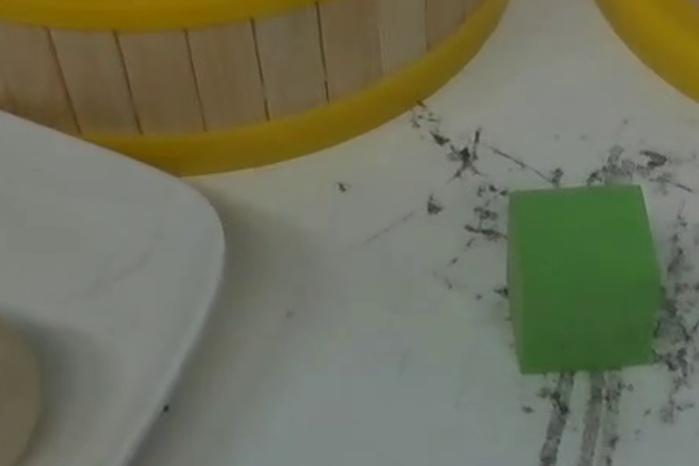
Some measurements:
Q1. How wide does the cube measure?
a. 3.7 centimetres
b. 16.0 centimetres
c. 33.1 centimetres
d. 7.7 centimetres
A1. a

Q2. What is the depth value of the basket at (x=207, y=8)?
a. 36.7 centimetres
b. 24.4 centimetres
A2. a

